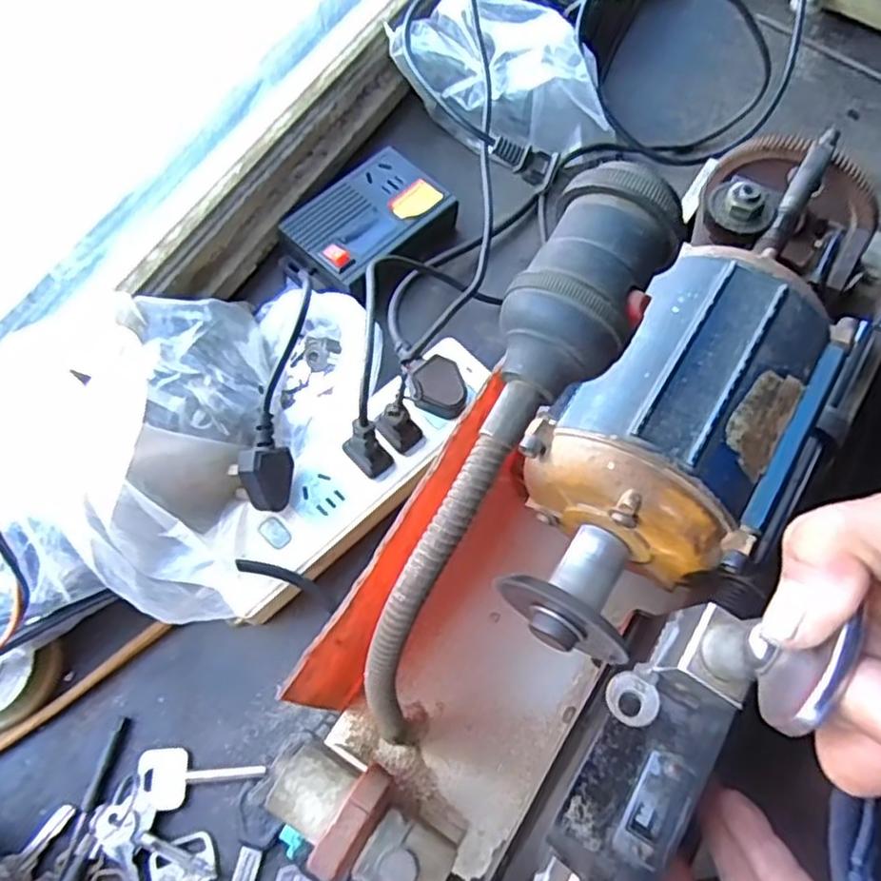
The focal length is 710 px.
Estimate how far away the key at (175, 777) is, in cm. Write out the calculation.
Endpoints: (136, 771), (266, 771)
Real span ≈ 6.5 cm
Span in pixels = 266 − 136 = 130 px
Depth = focal length × real span ÷ span in pixels = 710 × 6.5 ÷ 130 = 35.5 cm
